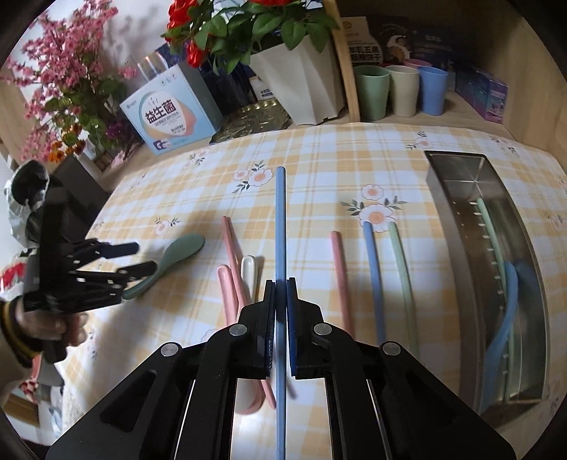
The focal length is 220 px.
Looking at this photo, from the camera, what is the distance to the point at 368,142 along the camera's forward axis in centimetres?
28.9

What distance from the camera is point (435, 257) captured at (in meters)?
0.168

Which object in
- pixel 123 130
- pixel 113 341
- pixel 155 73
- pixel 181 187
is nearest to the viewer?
pixel 113 341

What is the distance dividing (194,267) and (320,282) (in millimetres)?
150

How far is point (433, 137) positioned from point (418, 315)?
0.283 meters

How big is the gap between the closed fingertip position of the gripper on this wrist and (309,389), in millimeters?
90

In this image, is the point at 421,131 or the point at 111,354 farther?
the point at 421,131

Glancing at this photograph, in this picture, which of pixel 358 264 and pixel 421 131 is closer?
pixel 358 264

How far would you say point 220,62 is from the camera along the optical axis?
0.965ft

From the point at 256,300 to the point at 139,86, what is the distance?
103.9 centimetres

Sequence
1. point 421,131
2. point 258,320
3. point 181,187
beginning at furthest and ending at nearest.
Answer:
point 181,187 → point 421,131 → point 258,320

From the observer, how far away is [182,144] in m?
0.570

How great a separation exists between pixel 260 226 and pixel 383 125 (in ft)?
0.889

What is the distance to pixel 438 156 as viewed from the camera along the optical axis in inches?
7.44

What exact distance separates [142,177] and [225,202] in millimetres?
360

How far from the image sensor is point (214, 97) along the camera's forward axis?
526mm

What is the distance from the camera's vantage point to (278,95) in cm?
36.1

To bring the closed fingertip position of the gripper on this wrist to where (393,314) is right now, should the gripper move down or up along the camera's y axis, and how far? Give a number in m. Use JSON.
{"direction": "down", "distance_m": 0.029}

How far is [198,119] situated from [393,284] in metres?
0.574

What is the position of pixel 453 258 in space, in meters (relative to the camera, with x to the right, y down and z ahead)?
(0.160, 0.021, 0.154)

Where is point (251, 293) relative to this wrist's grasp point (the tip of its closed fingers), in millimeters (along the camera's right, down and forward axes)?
(-29, 19, 75)

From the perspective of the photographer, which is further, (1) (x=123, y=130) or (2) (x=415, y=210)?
(1) (x=123, y=130)

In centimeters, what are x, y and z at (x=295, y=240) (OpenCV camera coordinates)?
(1.6, 0.5, 22.9)

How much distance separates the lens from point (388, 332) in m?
0.149

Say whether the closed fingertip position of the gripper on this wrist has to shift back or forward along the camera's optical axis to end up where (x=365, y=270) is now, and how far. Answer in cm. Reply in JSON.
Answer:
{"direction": "forward", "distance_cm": 5.8}

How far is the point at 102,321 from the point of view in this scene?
0.244m

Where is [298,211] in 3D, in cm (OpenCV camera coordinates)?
(2.2, -2.8, 25.1)
